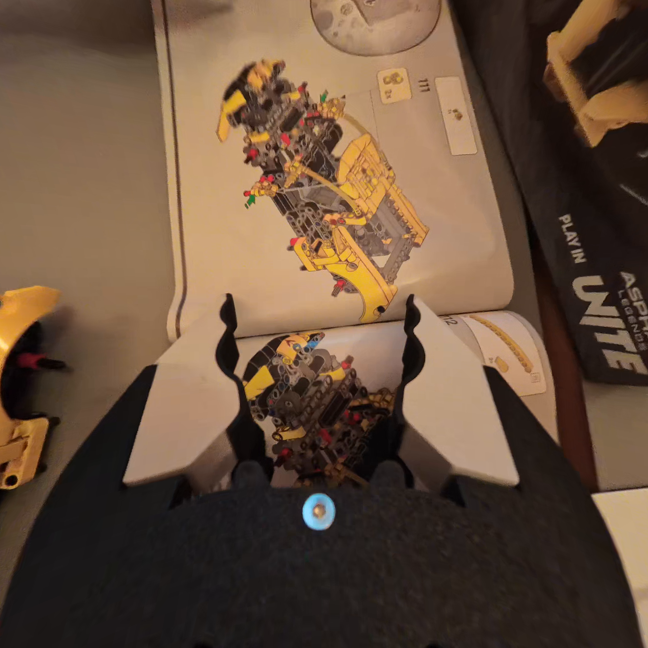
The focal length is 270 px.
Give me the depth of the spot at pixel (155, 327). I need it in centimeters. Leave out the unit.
15.9

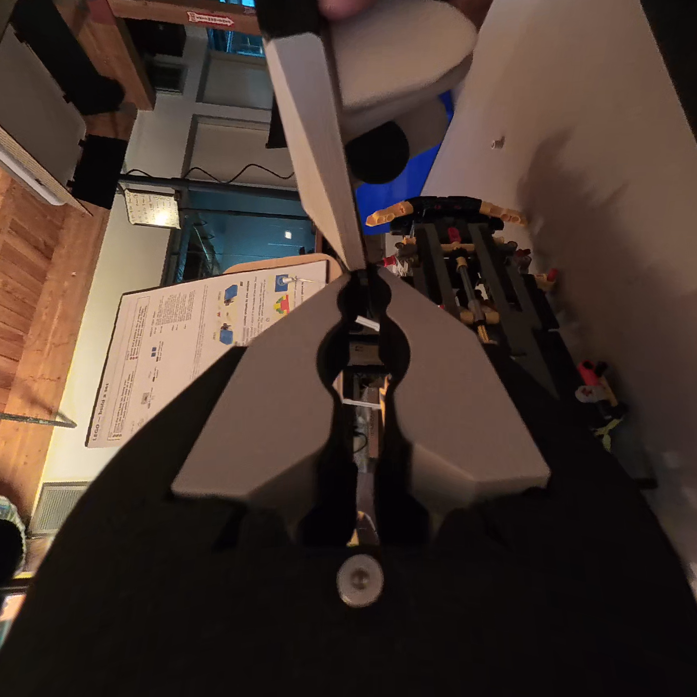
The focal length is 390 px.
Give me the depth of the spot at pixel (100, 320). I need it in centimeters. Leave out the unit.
404.9

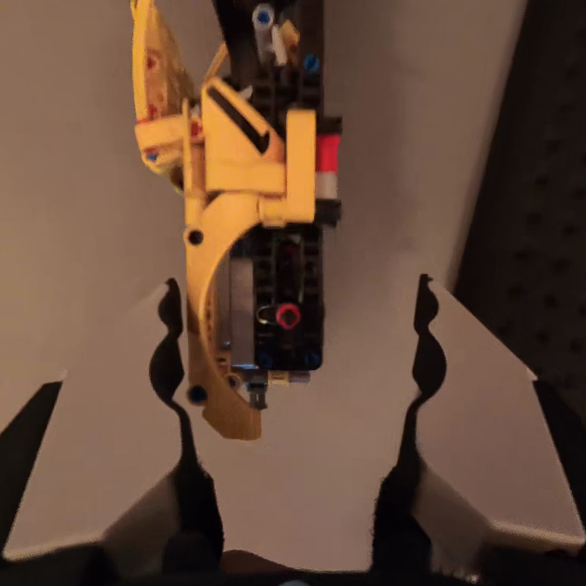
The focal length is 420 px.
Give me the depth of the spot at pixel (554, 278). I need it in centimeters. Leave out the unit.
23.6

